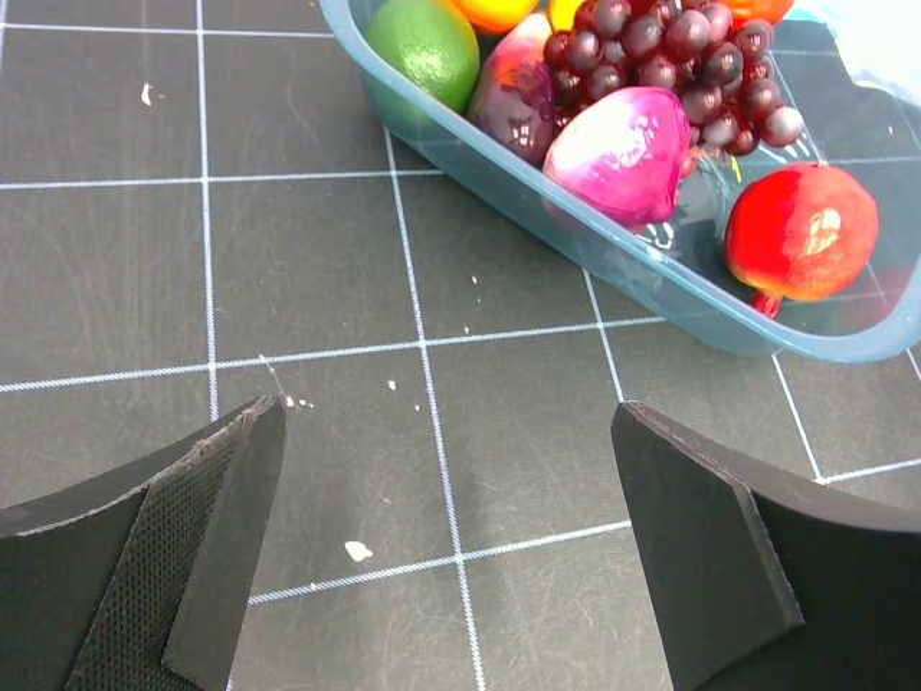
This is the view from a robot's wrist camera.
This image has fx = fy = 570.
how much to nudge the hand left or right for the tray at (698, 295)
[A] left 11.2 cm
[B] right 11.2 cm
[B] right 11.2 cm
How far left/right must the TCP travel to sit in line with the tomato?
[A] left 18.3 cm
[B] right 18.3 cm
[B] right 18.3 cm
Is the fingertip distance to the grapes shorter than 50 cm?
[A] Yes
[B] No
[A] Yes
Which way, and how far, should the hand shift sideways to be centered on the onion?
[A] right 7.7 cm
[B] left 7.7 cm
[A] right 7.7 cm
